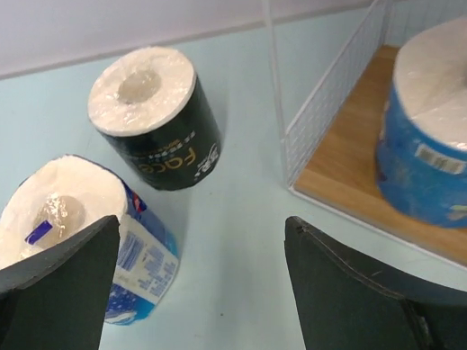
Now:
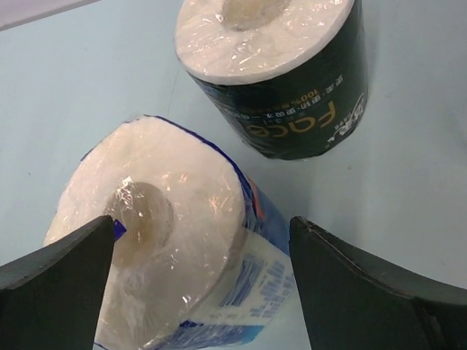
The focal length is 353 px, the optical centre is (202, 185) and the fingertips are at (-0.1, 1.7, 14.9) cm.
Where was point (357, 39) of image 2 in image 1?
[201, 110]
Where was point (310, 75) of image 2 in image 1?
[172, 130]
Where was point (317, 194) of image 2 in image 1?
[191, 214]
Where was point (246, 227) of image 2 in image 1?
[128, 214]
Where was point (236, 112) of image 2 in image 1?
[129, 155]
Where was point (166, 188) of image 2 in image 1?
[80, 197]
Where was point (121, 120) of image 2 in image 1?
[49, 158]
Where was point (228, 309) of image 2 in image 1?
[119, 270]
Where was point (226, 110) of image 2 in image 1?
[123, 154]
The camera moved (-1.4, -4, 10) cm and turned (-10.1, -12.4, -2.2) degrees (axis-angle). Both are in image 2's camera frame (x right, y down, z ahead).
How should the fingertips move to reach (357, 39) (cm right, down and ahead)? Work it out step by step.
Same point in image 1: (201, 110)
Lens distortion: small
With the camera's turn undone = (201, 110) rotated by (10.1, 12.4, 2.2) degrees = (285, 40)
Shift in x = 285 − 357 = -72 px
Pixels from centre = 285 − 202 = 83 px
Depth = (focal length × move right − pixels from centre × move ahead) ÷ shift = (353 × (-1.4) − 83 × 10) ÷ (-72) = (-494.2 − 830) ÷ (-72) = -1324.2 ÷ (-72) = 18.4 cm
Right of the camera = (x − centre x) × depth ÷ focal length = (357 − 202) × 18.4 ÷ 353 = 8.1 cm
Down from the camera = (y − centre y) × depth ÷ focal length = (39 − 185) × 18.4 ÷ 353 = -7.6 cm
From the fingertips = (right, down, depth) − fingertips = (8.1, -7.6, 18.4) − (-0.1, 1.7, 14.9) = (8.2, -9.3, 3.5) cm
Between the fingers? no
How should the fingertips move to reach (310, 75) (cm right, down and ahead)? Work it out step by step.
Same point in image 1: (172, 130)
Lens distortion: small
With the camera's turn undone = (172, 130) rotated by (10.1, 12.4, 2.2) degrees = (253, 63)
Shift in x = 253 − 310 = -57 px
Pixels from centre = 253 − 202 = 51 px
Depth = (focal length × move right − pixels from centre × move ahead) ÷ shift = (353 × (-1.4) − 51 × 10) ÷ (-57) = (-494.2 − 510) ÷ (-57) = -1004.2 ÷ (-57) = 17.6 cm
Right of the camera = (x − centre x) × depth ÷ focal length = (310 − 202) × 17.6 ÷ 353 = 5.4 cm
Down from the camera = (y − centre y) × depth ÷ focal length = (75 − 185) × 17.6 ÷ 353 = -5.5 cm
From the fingertips = (right, down, depth) − fingertips = (5.4, -5.5, 17.6) − (-0.1, 1.7, 14.9) = (5.5, -7.2, 2.7) cm
Between the fingers? no
